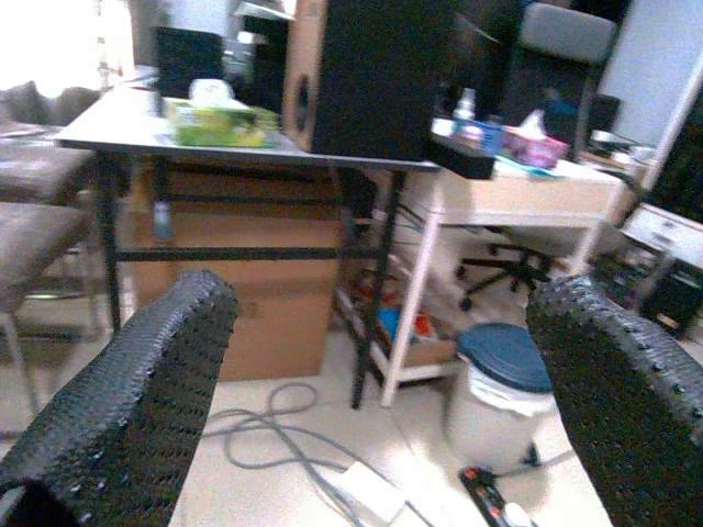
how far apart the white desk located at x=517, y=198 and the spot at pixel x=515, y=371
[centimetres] The real-world distance between the white desk located at x=517, y=198 and the spot at pixel x=515, y=371 is approximately 40.7 centimetres.
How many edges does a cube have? A cube has 12 edges.
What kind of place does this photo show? It shows a cluttered indoor room, like an office or workroom, with desks, chairs and a pale, shiny floor.
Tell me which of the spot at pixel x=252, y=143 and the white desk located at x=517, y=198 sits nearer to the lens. Between the white desk located at x=517, y=198 and the spot at pixel x=252, y=143, the nearer to the camera turns out to be the spot at pixel x=252, y=143.
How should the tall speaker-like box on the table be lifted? Hold it firmly from both sides near the bottom and keep it upright, since it looks bulky and could tip.
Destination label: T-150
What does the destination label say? The destination label says T-150.
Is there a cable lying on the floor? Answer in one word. Yes
